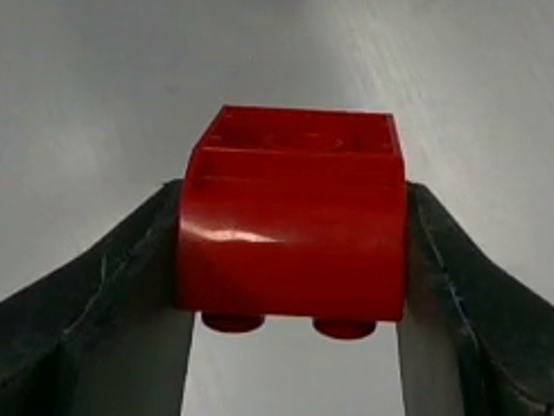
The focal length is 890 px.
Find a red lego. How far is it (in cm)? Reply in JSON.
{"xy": [292, 204], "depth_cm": 12.5}
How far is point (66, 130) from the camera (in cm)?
47.2
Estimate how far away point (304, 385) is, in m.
0.413
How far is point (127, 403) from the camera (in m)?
0.095
